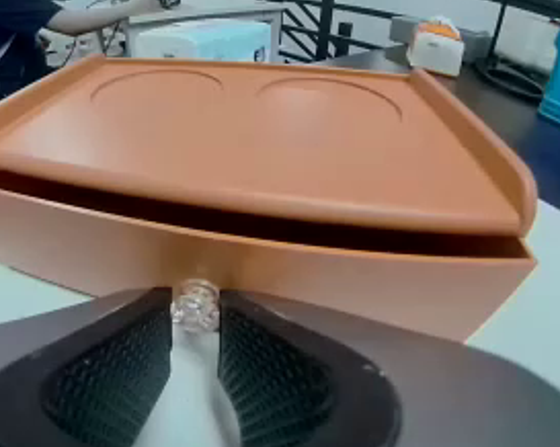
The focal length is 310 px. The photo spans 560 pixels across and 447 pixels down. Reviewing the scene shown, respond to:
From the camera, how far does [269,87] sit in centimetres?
17.2

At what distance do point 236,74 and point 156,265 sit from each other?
132 mm

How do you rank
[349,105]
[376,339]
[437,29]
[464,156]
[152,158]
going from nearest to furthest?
[376,339], [152,158], [464,156], [349,105], [437,29]

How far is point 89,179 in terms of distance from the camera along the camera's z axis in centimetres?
10.6

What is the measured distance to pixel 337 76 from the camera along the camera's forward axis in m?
0.19

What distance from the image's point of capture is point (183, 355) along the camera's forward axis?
0.14 metres

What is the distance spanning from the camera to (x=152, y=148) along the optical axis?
0.380 feet

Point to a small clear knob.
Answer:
[195, 302]

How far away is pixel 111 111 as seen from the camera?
13.2cm

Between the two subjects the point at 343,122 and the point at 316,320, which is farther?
the point at 343,122

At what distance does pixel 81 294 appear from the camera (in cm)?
13.2

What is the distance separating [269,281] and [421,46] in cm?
56.2

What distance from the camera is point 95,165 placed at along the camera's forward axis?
111 mm

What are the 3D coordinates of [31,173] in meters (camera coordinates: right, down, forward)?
(-0.104, -0.017, 0.103)

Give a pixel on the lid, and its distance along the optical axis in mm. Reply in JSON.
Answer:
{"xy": [251, 128], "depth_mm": 135}

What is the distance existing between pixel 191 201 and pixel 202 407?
87mm

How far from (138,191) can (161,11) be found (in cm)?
128.6

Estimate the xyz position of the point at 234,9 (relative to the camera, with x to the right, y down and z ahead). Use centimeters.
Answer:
(-14.8, -88.3, 108.4)

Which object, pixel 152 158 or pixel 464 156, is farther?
pixel 464 156
